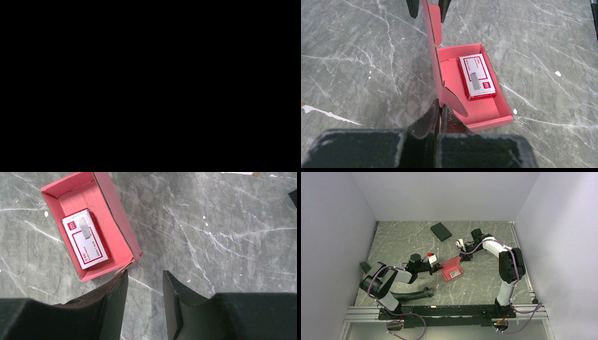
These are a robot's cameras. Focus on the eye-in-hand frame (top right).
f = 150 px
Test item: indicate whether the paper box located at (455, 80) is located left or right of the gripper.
right
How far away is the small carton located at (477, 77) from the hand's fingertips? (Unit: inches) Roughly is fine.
4
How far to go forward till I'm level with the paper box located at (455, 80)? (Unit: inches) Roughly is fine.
3
